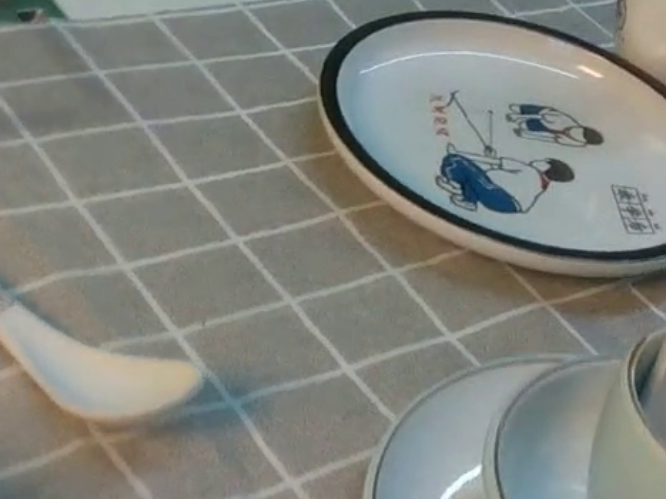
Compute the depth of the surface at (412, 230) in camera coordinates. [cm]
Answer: 51.5 centimeters
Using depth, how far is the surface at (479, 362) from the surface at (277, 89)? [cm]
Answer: 17.4 centimeters
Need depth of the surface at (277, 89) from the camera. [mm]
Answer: 574 millimeters
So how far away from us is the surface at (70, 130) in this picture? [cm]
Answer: 51.8 centimeters
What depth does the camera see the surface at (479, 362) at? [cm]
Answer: 46.4 centimeters
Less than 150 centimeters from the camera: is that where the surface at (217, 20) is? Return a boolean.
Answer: true
